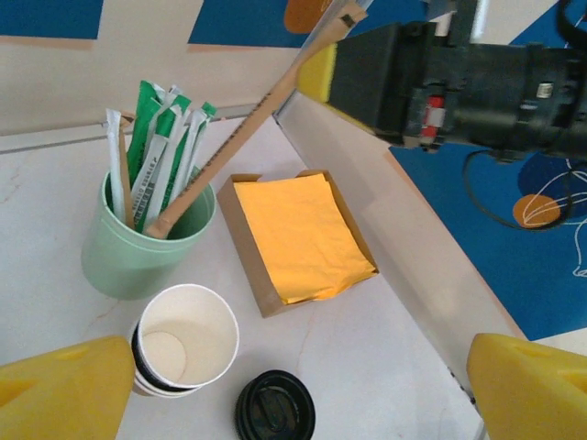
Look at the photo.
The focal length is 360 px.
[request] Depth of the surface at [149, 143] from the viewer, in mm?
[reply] 323
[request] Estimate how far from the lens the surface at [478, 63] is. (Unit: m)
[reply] 0.186
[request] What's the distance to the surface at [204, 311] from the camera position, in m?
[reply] 0.353
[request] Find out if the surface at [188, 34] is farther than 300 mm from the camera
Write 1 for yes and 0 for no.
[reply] 1
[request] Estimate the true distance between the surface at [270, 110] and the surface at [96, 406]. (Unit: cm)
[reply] 21.1
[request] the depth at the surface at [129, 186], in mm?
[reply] 341
